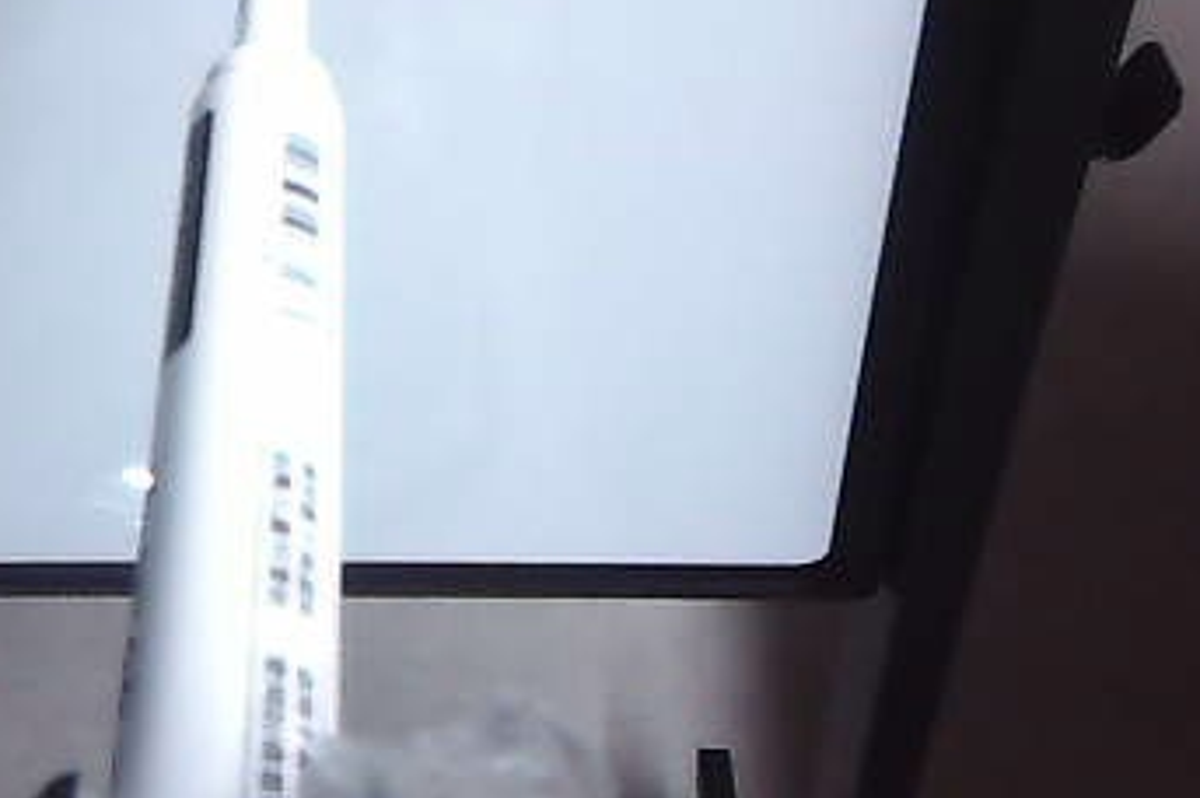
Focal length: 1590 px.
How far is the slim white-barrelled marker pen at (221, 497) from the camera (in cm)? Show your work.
Actual span ≈ 1.4 cm
Endpoints: (151, 486), (341, 516)
Span in the image = sqrt((341 - 151)^2 + (516 - 486)^2) = 192 px
Depth = focal length * actual span / span in the image = 1590 * 1.4 / 192 = 11.6 cm
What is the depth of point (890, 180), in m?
0.381
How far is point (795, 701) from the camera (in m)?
1.238
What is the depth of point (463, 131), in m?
0.378
